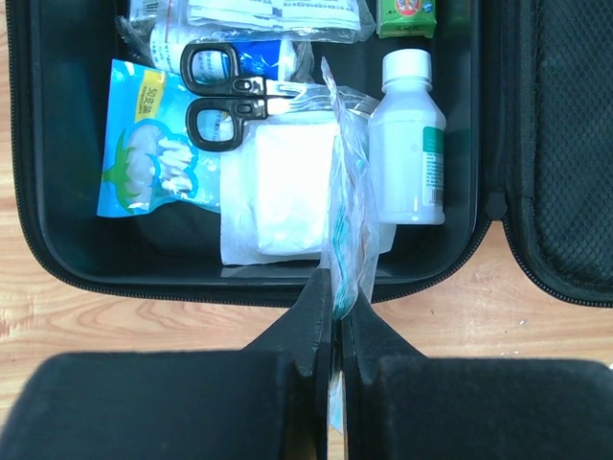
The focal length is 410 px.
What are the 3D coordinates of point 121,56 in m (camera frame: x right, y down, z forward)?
(-0.117, -0.110, 0.272)

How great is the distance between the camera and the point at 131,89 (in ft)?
0.83

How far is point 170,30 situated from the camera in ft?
0.79

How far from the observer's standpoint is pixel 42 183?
0.688 feet

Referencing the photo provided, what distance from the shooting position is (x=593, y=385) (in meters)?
0.03

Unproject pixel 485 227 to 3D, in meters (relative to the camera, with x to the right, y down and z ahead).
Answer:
(0.086, -0.001, 0.193)

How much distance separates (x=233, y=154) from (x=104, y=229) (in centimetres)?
9.0

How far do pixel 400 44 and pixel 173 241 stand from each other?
7.70 inches

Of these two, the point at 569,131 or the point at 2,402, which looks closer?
the point at 569,131

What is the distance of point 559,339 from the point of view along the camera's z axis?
10.73 inches

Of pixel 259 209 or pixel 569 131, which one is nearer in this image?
pixel 569 131

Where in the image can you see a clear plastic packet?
[347,211]

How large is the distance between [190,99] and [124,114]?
1.68 inches

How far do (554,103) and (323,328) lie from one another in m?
0.16

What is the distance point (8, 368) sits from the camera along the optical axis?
0.30m

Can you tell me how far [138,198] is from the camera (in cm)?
25.6

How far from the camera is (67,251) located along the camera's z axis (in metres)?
0.22

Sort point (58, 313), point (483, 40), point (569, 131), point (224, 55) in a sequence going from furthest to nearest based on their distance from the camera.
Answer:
point (58, 313)
point (224, 55)
point (483, 40)
point (569, 131)
